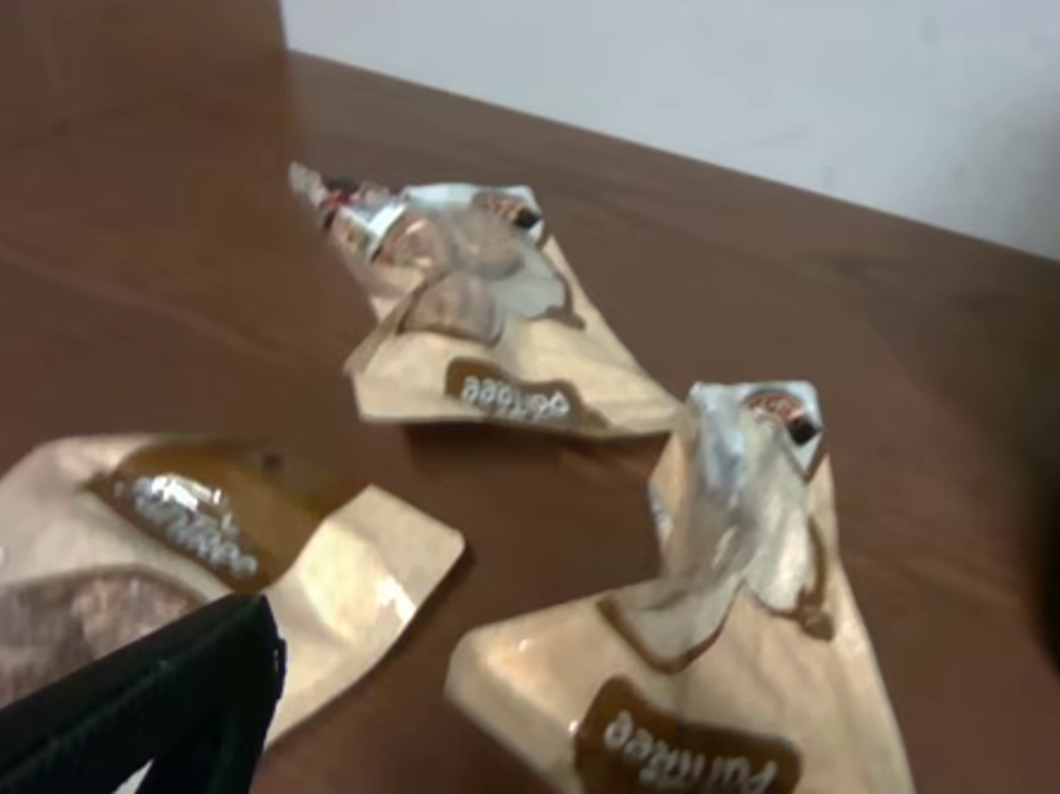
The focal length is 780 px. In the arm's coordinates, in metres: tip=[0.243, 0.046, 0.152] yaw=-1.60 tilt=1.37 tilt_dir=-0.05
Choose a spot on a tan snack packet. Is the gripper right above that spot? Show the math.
Tan snack packet: at (690, 683)
Going straight down, the gripper lands: below the image
Offset right in the image ≈ 0.032 m
Offset up in the image ≈ 0.071 m
Image right, in the arm's axes = (cos(yaw), sin(yaw)) = (cos(-1.60), sin(-1.60)) = (-0.029, -1.000)
Image up, in the arm's axes = (-sin(yaw), cos(yaw)) = (1.000, -0.029)
Move = offset right · image right + offset up · image up = 0.032 · (-0.029, -1.000) + 0.071 · (1.000, -0.029) = (0.070, -0.034) m
New position = tip + move = (0.243, 0.046) + (0.070, -0.034) = (0.313, 0.012) m
Distance to move = √(0.070² + (-0.034)²) = 0.078 m
Lined up (within 0.02 m)? 0.078 ≥ 0.02, so no
